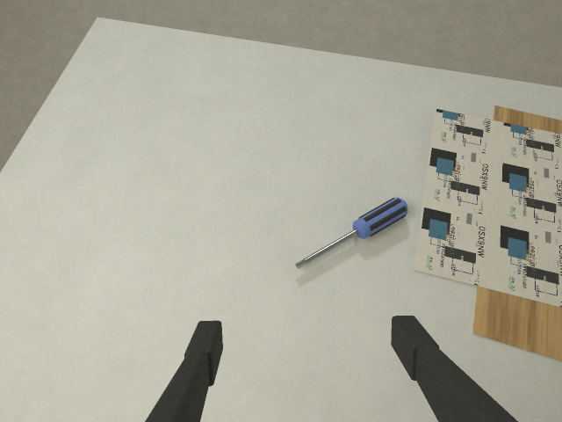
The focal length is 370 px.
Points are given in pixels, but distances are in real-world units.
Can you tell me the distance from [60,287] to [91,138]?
17.8cm

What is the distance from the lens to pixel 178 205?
402 mm

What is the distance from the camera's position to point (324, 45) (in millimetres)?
1626

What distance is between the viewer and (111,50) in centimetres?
50.1

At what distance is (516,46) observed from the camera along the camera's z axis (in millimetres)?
1612

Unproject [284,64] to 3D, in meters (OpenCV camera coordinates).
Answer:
(0.005, -0.193, 0.487)

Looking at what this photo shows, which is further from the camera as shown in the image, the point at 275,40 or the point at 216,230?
the point at 275,40

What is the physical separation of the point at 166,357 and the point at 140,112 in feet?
0.953

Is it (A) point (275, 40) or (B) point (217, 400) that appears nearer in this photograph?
(B) point (217, 400)

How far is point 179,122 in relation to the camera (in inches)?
17.66

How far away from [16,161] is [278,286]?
33.8cm

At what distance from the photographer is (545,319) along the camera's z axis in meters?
0.346

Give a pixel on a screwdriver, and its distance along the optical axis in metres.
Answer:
(366, 226), 0.366 metres

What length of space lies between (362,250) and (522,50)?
5.649 ft

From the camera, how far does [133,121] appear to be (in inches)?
17.71

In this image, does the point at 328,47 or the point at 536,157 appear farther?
the point at 328,47

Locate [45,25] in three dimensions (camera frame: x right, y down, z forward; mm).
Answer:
(-1086, -856, 1698)

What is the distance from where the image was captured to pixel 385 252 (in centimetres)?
37.7
